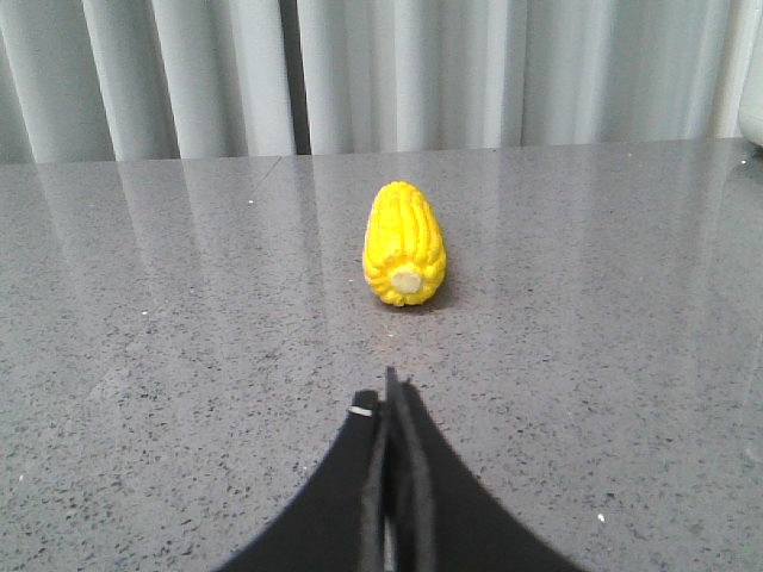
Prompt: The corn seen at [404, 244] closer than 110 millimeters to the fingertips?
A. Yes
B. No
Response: B. No

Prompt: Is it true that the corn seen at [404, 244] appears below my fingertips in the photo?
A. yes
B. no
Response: B. no

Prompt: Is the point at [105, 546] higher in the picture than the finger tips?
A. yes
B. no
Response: B. no

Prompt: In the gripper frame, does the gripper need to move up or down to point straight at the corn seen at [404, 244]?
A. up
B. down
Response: B. down

